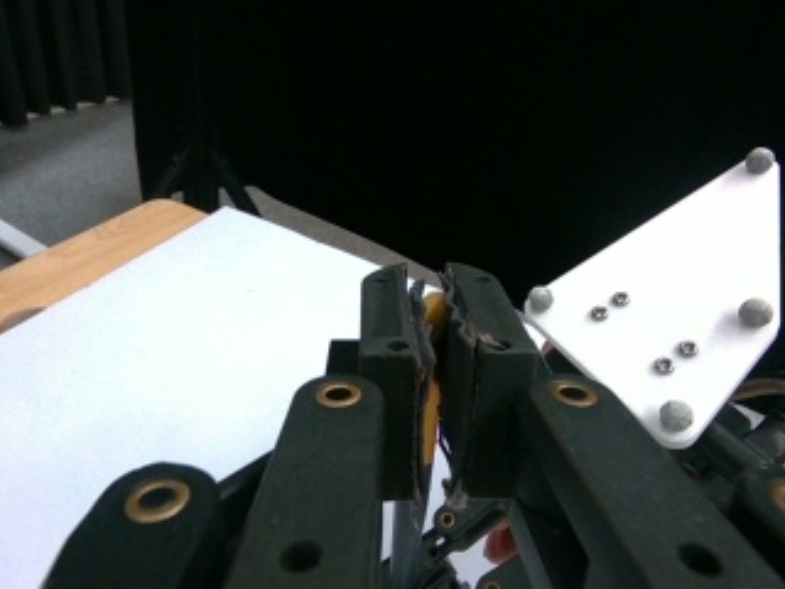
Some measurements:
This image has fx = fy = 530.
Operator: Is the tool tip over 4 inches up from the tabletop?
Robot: yes
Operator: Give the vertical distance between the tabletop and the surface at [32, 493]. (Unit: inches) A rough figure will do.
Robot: around 0 inches
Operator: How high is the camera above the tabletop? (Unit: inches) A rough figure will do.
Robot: around 12 inches
